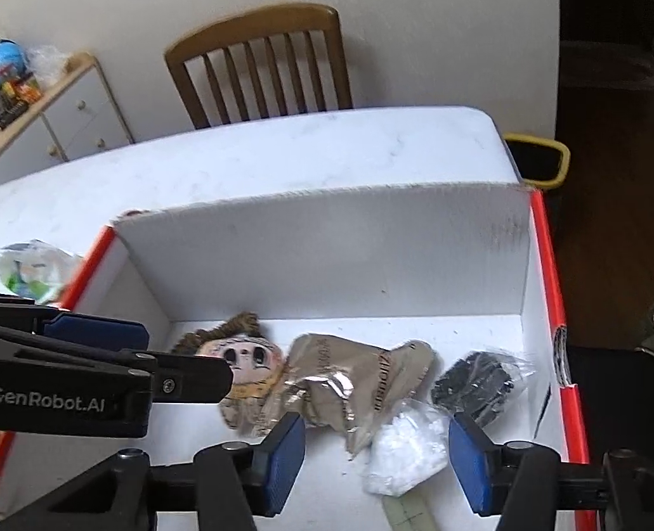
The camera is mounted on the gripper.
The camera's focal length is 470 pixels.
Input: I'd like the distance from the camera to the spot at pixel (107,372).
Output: 12 centimetres.
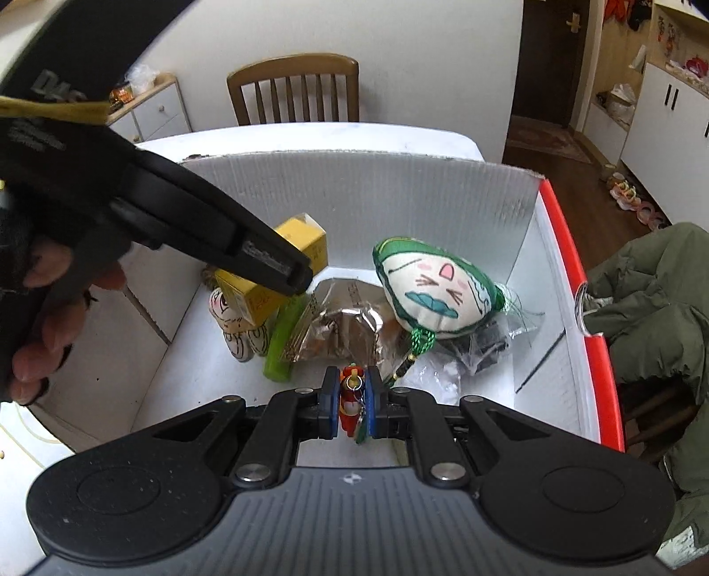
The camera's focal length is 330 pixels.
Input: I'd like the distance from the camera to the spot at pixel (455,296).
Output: 17 centimetres.
